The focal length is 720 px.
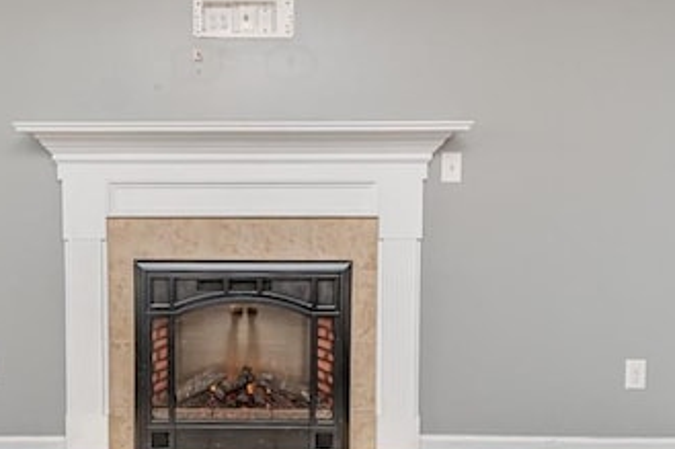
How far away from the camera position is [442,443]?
3172mm

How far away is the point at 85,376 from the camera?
2931mm

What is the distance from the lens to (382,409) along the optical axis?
3.12 meters

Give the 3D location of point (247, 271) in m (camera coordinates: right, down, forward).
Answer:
(-0.39, 0.20, 3.03)

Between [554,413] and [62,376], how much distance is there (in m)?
2.11

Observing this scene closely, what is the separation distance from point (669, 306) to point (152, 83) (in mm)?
2376

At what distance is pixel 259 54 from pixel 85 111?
0.76 meters

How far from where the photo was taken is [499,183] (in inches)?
124

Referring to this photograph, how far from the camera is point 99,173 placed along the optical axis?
113 inches

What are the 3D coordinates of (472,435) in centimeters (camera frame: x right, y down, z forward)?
(56, 90, 320)

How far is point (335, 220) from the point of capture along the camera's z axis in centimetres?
306

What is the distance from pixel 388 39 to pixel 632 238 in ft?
4.35

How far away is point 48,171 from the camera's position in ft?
9.40

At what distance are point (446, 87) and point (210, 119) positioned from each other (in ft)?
3.26

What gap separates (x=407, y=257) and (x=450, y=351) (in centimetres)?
45

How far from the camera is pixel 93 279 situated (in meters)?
2.92

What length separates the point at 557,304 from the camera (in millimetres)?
3213

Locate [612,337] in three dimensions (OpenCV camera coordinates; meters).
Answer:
(1.15, 0.48, 3.25)
